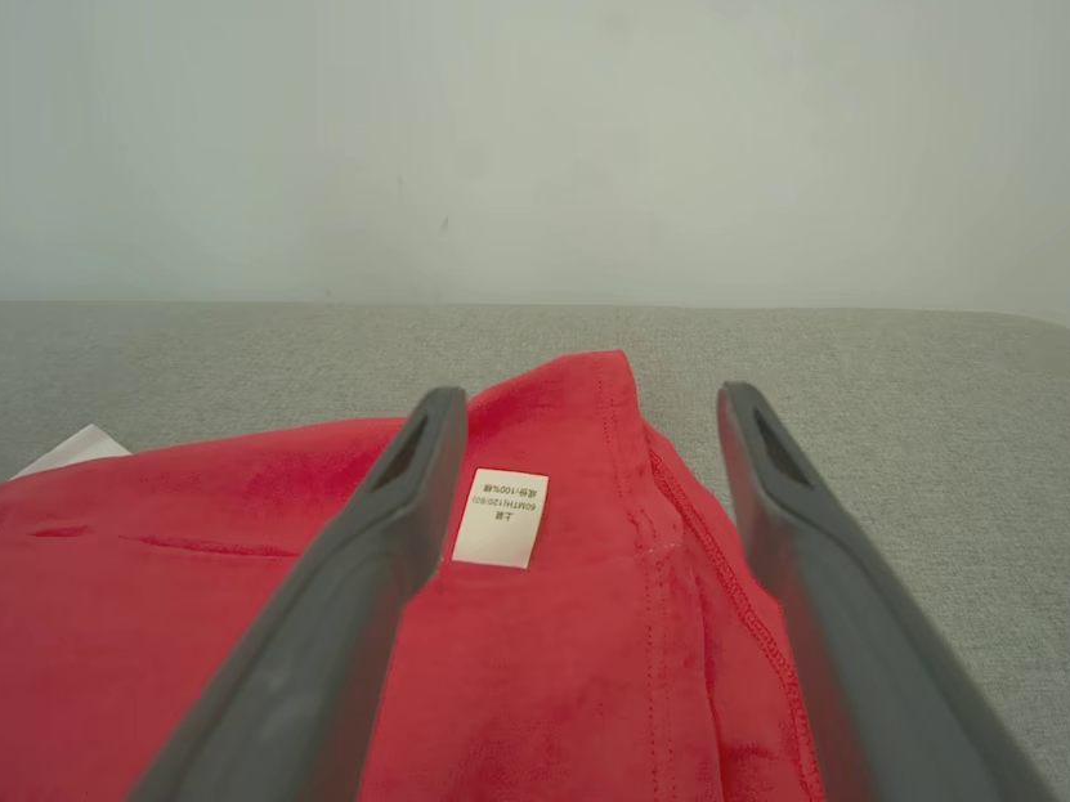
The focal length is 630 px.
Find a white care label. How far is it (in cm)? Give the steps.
Pixel: (506, 494)
Opposite edges: (490, 564), (511, 471)
Size in pixels = √((511 − 490)² + (564 − 471)²) = 95 px
Real size ≈ 3.2 cm
Depth = focal length × real size ÷ size in pixels = 630 × 3.2 ÷ 95 = 21.2 cm
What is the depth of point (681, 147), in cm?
50.8
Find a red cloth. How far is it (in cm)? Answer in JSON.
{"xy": [21, 617], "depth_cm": 17.6}
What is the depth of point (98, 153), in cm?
51.0
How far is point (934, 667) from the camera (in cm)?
6.2
